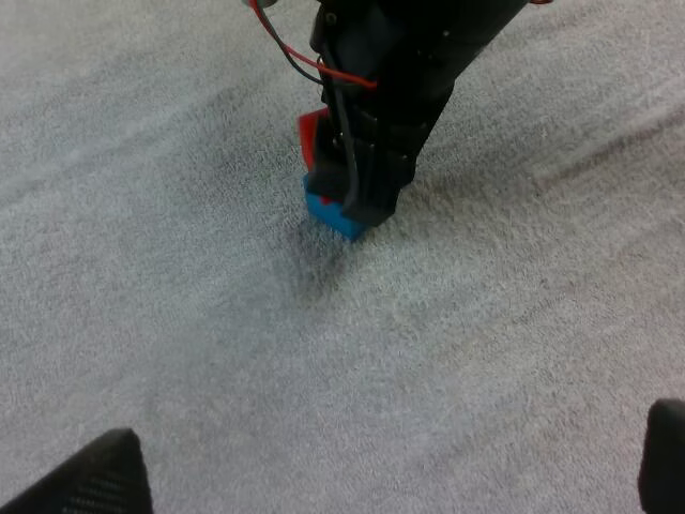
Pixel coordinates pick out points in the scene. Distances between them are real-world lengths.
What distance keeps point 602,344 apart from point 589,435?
50mm

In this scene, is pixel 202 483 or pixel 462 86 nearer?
pixel 202 483

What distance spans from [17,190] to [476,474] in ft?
1.09

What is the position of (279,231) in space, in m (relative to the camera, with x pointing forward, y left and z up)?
(0.400, 0.046, 0.022)

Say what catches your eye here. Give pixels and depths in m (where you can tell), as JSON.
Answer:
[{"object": "red cube", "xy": [311, 134]}, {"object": "blue cube", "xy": [328, 214], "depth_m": 0.379}]

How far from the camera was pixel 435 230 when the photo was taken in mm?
383

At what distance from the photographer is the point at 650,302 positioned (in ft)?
1.16

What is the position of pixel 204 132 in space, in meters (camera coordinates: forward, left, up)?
(0.437, 0.100, 0.091)

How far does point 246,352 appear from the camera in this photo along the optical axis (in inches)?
14.22

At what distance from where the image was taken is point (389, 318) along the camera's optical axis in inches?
14.10

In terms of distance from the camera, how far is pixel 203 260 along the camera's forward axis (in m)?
0.39

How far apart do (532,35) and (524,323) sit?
212 millimetres

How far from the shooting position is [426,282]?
0.37 metres

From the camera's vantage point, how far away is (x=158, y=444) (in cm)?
33.5

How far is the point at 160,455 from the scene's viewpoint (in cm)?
33.0

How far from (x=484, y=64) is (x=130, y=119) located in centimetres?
24.1
